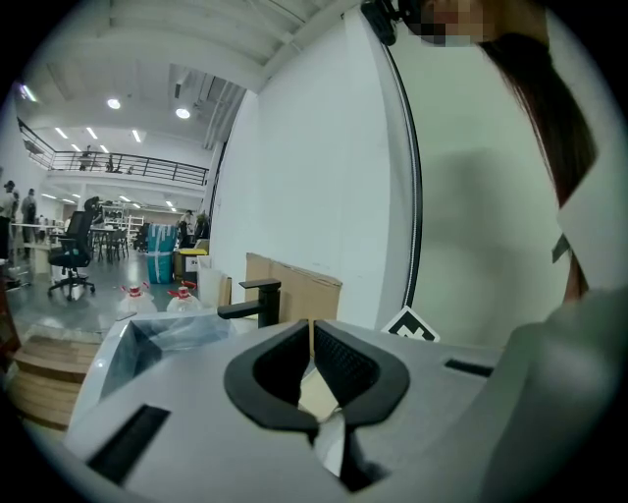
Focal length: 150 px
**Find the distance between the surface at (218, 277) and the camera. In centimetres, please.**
Roughly 114.6 centimetres from the viewpoint.

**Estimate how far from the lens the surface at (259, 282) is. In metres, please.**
0.355 metres or so.

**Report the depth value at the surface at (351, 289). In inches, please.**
Maybe 11.6 inches.

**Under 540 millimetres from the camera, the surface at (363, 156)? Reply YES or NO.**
YES

